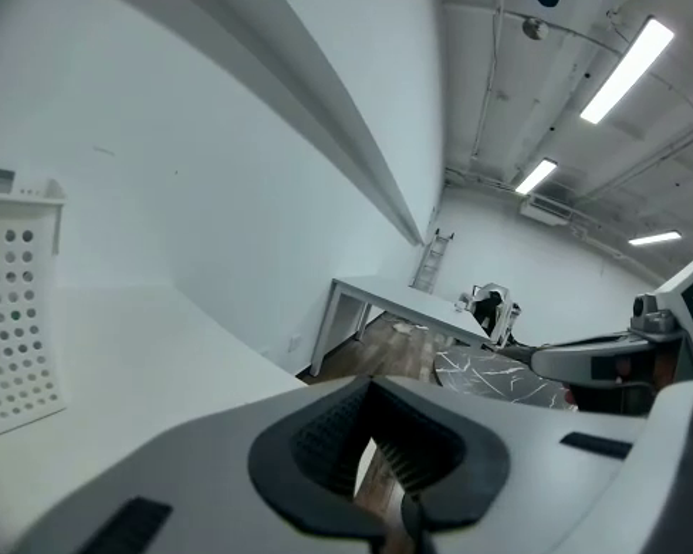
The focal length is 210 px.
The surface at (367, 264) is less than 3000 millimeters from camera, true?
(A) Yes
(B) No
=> (A) Yes
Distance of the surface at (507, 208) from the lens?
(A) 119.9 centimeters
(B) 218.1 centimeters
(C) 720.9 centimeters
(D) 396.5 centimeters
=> (D) 396.5 centimeters
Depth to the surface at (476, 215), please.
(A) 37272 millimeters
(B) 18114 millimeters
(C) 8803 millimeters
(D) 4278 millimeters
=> (D) 4278 millimeters
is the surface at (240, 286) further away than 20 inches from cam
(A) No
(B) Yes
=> (B) Yes
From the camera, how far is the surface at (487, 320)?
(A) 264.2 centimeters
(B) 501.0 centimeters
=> (A) 264.2 centimeters
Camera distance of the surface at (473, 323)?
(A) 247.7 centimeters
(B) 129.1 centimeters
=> (B) 129.1 centimeters
